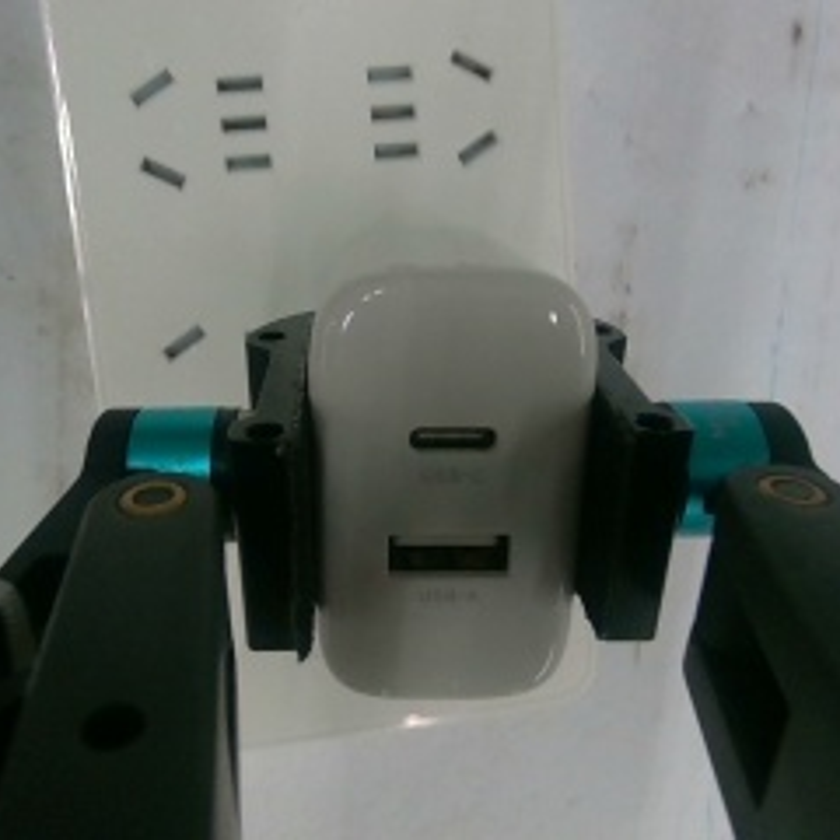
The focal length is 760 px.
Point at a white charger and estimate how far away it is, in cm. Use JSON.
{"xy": [453, 481], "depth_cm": 9.1}
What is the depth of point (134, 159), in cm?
12.6
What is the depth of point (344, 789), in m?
0.177
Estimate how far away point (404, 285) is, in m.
0.086
